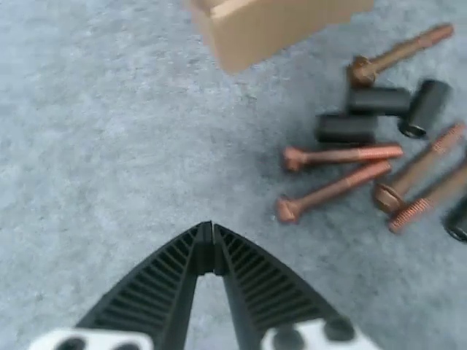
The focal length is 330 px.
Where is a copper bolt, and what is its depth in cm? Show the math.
Position in the image: (290, 209)
Endpoints: (278, 213), (390, 170)
Apparent size = sqrt((390 - 278)^2 + (213 - 170)^2) = 120 px
True size: about 7.5 cm
Depth = focal length * true size / apparent size = 330 * 7.5 / 120 = 20.6 cm
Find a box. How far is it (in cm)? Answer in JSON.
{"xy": [244, 32], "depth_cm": 19.2}
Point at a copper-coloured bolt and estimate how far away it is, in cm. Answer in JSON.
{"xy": [388, 195], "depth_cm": 19.5}
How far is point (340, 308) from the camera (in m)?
0.202
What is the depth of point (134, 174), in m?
0.231
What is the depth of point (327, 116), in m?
0.207
